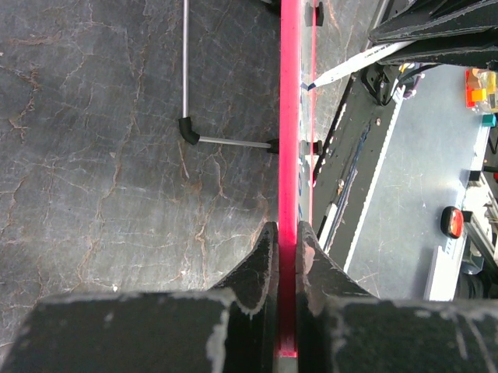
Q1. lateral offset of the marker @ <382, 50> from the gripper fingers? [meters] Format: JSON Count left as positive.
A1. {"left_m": -0.065}

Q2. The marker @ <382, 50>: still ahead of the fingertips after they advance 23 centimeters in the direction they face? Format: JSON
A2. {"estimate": false}

